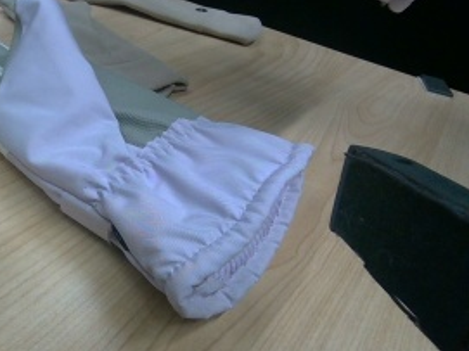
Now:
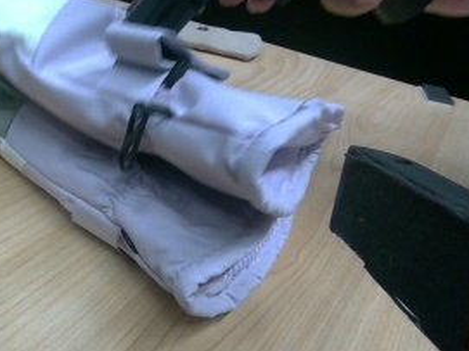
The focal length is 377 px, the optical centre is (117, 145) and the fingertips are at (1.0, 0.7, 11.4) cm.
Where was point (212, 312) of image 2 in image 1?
[207, 313]
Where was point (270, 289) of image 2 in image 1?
[270, 284]
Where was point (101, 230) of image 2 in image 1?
[91, 224]
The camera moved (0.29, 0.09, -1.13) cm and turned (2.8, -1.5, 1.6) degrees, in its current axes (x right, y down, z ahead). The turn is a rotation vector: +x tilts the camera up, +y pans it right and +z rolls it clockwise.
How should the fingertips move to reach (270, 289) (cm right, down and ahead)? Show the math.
Same point in image 1: (270, 284)
Lens distortion: small
Corrected for the turn = (270, 284) rotated by (-2.8, 1.5, -1.6) degrees = (289, 302)
Parallax in x = 289 − 270 = 19 px
Pixels from centre = 289 − 117 = 172 px
Depth = (focal length × move right − pixels from centre × move ahead) ÷ parallax = (377 × 0.29 − 172 × (-1.13)) ÷ 19 = (109.33 − (-194.36)) ÷ 19 = 303.69 ÷ 19 = 16.0 cm
Right of the camera = (x − centre x) × depth ÷ focal length = (270 − 117) × 16.0 ÷ 377 = 6.5 cm
Down from the camera = (y − centre y) × depth ÷ focal length = (289 − 145) × 16.0 ÷ 377 = 6.1 cm
Offset = (right, down, depth) − fingertips = (6.5, 6.1, 16.0) − (1.0, 0.7, 11.4) = (5.5, 5.4, 4.6) cm
Between the fingers? no
